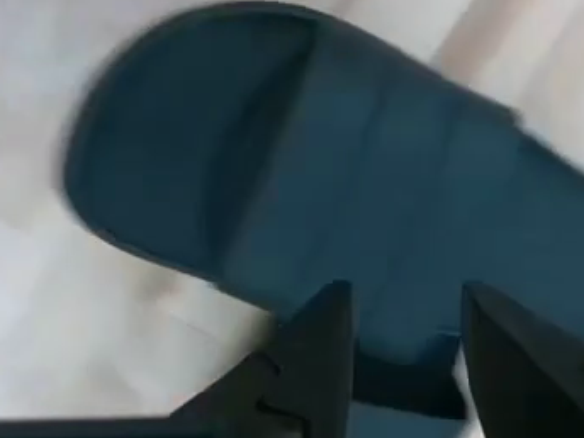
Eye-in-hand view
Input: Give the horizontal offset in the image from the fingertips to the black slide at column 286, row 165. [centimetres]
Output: left by 3.2 centimetres
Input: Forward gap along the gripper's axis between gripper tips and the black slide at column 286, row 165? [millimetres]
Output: 53 millimetres
